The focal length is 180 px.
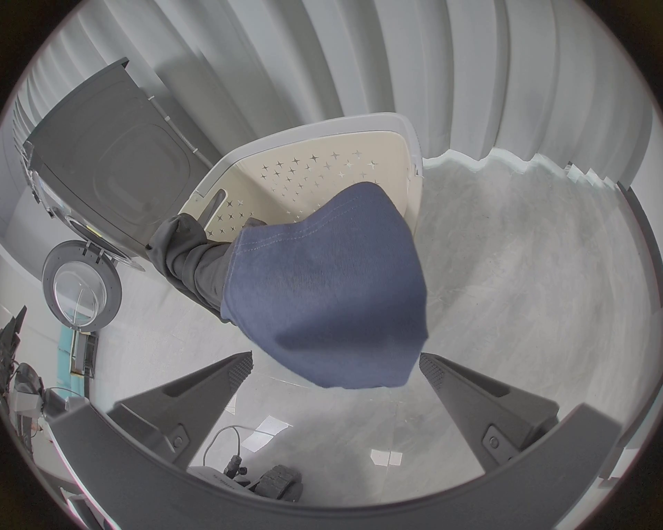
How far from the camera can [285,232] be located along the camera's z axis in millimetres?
118

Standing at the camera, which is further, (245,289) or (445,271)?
(445,271)

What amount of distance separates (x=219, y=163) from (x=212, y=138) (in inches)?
19.42

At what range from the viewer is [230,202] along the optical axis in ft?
1.150

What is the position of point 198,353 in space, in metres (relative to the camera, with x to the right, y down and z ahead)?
(-0.511, 0.340, 0.541)

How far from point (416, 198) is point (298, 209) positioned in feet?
1.218

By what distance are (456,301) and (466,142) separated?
0.598 m

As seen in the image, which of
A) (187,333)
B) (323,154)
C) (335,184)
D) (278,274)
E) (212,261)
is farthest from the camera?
(187,333)

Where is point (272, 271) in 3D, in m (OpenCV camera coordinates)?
(-0.036, 0.004, 0.103)

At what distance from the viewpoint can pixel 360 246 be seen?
0.297 ft

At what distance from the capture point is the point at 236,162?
1.072 feet

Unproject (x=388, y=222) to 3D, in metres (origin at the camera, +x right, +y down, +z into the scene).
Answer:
(0.030, -0.023, 0.094)

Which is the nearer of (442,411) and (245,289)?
(245,289)

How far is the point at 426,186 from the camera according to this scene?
0.562 m

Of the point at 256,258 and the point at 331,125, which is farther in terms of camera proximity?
the point at 331,125

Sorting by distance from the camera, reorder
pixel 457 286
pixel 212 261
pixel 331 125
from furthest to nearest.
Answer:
pixel 457 286 > pixel 331 125 > pixel 212 261

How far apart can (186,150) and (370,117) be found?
61.7 cm

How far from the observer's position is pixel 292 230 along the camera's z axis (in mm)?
116

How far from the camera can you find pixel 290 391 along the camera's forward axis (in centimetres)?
39.7

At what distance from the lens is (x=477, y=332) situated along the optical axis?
0.327 meters

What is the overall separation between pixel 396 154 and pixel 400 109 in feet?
1.614

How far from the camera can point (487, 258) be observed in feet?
1.280
